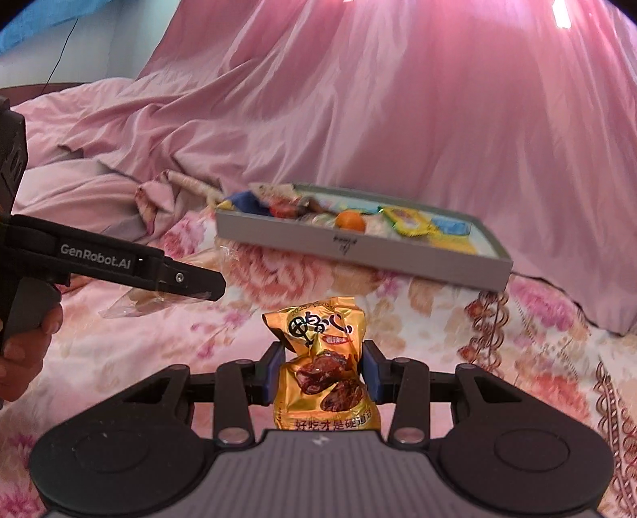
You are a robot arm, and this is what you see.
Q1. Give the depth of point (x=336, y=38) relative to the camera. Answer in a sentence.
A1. I'd estimate 0.554m.

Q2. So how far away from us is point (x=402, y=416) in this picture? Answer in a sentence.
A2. Its depth is about 0.058m.

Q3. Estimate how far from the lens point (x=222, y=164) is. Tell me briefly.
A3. 0.510m.

